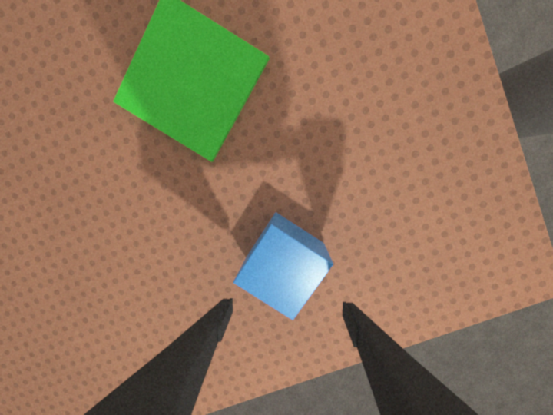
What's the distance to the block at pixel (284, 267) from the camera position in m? 0.165
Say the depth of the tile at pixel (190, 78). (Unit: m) 0.194
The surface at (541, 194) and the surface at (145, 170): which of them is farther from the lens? surface at (541, 194)
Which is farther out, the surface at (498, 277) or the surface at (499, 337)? surface at (499, 337)
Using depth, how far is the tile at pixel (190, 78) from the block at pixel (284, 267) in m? 0.163
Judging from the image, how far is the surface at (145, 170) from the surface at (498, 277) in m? 0.315
